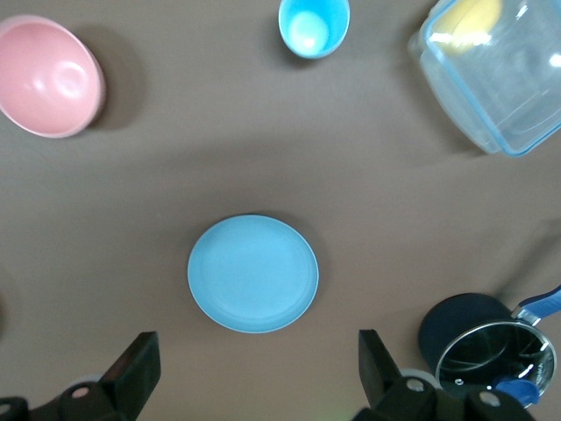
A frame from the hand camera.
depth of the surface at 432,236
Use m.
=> 0.513 metres
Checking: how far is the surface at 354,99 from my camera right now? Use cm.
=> 45.4 centimetres
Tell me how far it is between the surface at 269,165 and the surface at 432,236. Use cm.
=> 26.8 centimetres
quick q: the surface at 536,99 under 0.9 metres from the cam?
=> yes
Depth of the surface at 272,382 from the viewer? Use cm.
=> 59.8 centimetres
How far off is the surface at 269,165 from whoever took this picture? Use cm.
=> 48.6 centimetres
